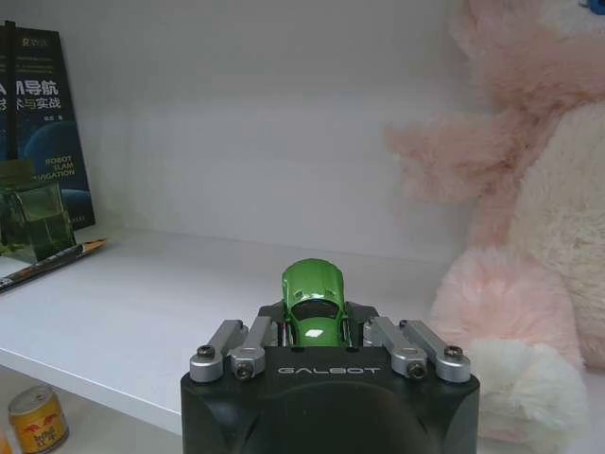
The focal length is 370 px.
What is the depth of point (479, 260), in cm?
20.5
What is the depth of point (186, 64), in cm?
40.3
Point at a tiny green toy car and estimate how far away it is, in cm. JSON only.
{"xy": [312, 283], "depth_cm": 21.2}
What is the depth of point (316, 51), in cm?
34.3
